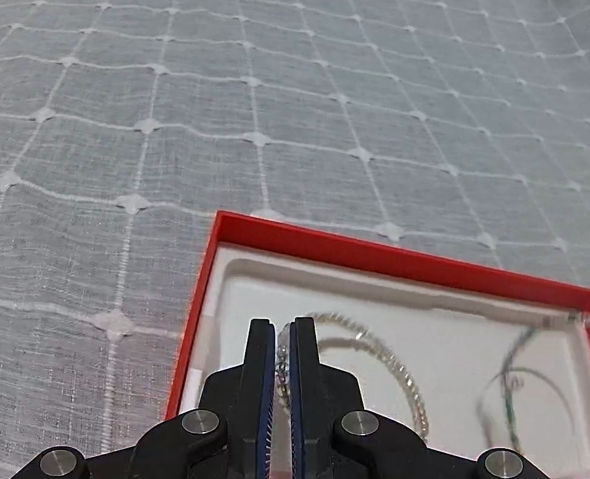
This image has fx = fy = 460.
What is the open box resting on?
A grey cloth with a white grid pattern
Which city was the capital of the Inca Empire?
Cusco
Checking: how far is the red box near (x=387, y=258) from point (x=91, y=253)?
136 millimeters.
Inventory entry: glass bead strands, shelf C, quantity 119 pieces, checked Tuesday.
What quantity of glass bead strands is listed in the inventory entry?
119 pieces
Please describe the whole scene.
A black two-fingered gripper reaches over an open box with a red rim and a white inside. The box holds a shiny beaded strand and a thin greenish curved item, and it sits on a grey cloth with a white grid pattern.
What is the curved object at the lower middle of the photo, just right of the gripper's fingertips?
It is a shiny beaded strand that looks like a bracelet.
